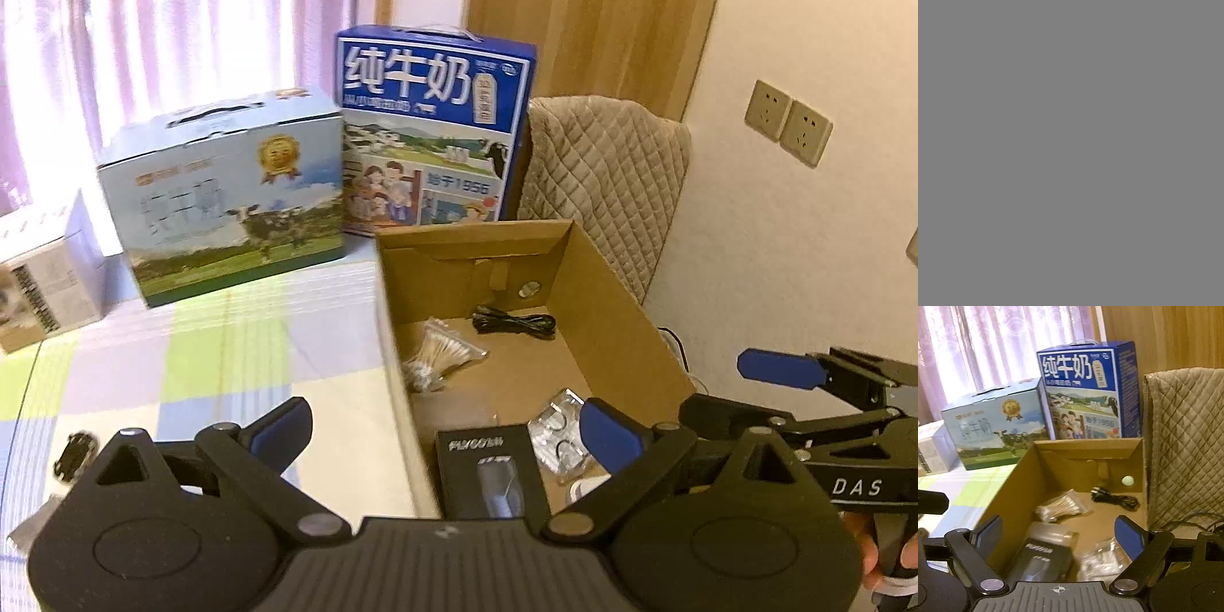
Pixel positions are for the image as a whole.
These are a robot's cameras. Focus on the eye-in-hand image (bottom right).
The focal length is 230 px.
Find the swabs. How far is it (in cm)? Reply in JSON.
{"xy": [1061, 505], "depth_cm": 44.0}
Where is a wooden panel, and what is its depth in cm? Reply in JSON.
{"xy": [1182, 308], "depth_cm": 41.1}
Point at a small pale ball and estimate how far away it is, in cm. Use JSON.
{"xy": [1129, 480], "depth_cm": 43.6}
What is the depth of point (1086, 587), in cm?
5.7
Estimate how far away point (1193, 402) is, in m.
0.50
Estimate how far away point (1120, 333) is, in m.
0.48
